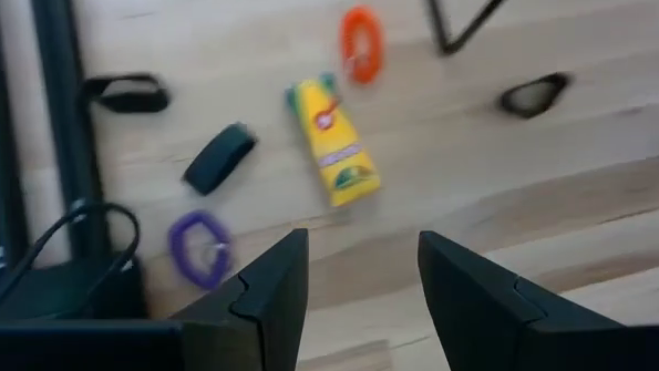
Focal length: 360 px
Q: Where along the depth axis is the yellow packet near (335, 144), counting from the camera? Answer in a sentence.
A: The yellow packet near (335, 144) lies at roughly 26.6 cm from the camera.
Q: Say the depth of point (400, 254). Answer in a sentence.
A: As far as I can tell, point (400, 254) is 27.8 cm from the camera.
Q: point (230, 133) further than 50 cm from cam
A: No.
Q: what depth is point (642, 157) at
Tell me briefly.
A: Looking through the camera, point (642, 157) is about 30.2 cm away.
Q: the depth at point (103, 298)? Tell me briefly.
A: In camera coordinates, point (103, 298) has a depth of 23.4 cm.
